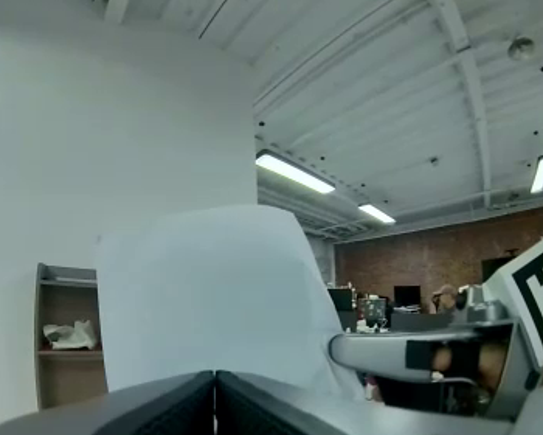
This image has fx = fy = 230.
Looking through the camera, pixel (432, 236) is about 15.5 ft away.
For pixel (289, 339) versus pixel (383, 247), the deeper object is pixel (383, 247).
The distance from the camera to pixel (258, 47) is 5.2 ft.
